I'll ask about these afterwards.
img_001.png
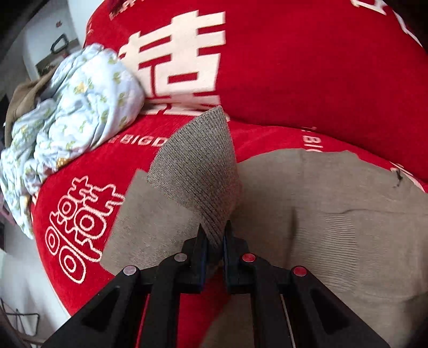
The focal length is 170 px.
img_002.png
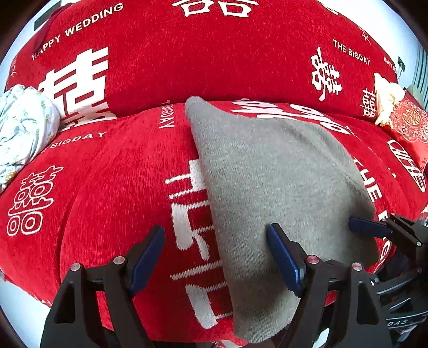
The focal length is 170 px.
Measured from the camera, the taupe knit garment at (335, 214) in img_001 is 15 cm away.
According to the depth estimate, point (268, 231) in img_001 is 15 cm from the camera.
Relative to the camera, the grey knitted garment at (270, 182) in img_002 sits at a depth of 14 cm.
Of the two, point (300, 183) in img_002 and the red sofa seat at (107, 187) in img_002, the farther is the red sofa seat at (107, 187) in img_002.
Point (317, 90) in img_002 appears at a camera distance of 43 cm.
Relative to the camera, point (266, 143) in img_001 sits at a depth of 27 cm.
